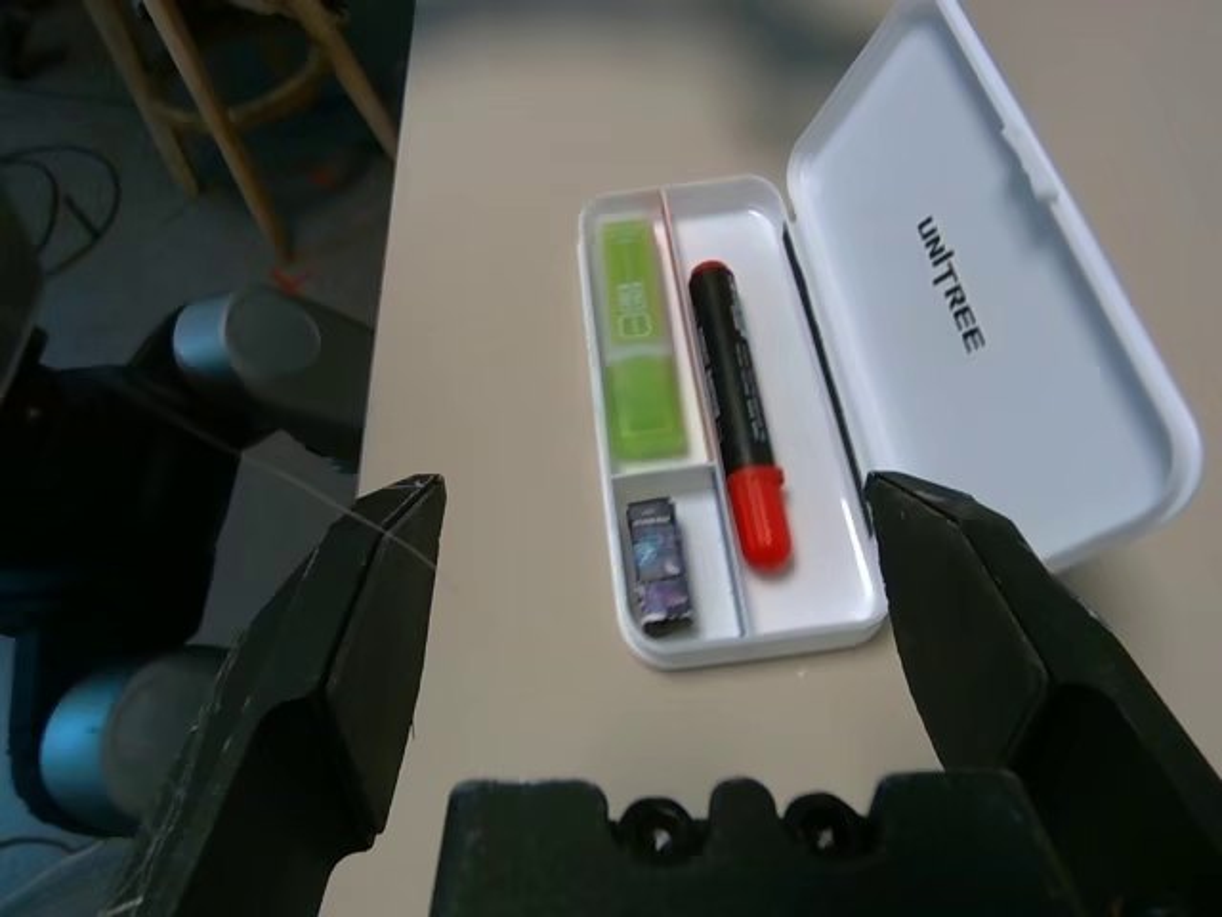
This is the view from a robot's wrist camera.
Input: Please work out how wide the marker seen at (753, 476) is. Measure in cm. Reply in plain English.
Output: Maybe 1.7 cm.
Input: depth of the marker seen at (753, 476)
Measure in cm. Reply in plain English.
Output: Close to 25.1 cm.
